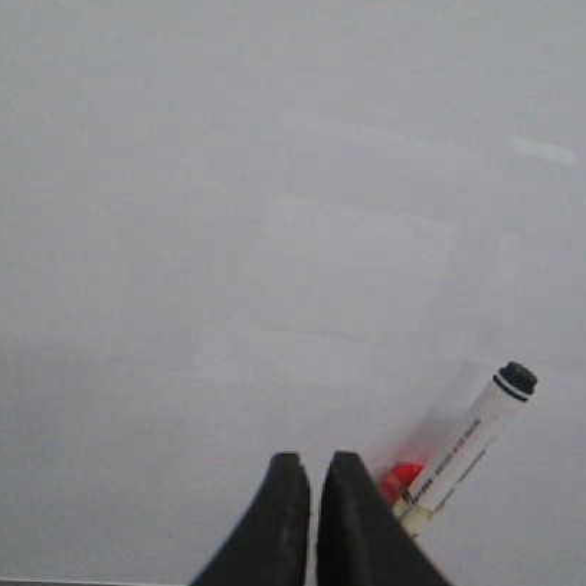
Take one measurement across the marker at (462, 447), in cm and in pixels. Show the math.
Actual size ≈ 1.4 cm
Edges: (451, 438), (479, 460)
Size in pixels = √((479 - 451)² + (460 - 438)²) = 36 px
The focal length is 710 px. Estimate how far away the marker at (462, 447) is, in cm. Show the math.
Distance = focal length · actual size / size in pixels = 710 · 1.4 / 36 = 27.6 cm
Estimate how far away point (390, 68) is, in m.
0.228
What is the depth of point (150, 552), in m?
0.306
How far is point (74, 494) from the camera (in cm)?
28.7
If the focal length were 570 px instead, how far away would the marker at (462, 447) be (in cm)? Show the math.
Distance = focal length · actual size / size in pixels = 570 · 1.4 / 36 = 22.2 cm
